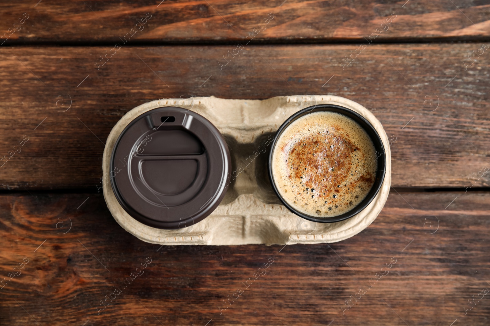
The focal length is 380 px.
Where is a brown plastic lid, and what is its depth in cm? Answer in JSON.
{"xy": [169, 167], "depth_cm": 27.0}
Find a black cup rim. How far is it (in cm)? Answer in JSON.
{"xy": [378, 154], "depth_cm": 28.0}
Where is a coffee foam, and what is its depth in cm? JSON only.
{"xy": [324, 164], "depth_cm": 29.4}
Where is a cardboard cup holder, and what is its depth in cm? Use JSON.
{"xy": [241, 175], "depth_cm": 31.3}
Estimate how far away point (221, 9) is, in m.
0.356
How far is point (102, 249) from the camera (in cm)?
35.2
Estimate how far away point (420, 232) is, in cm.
35.3
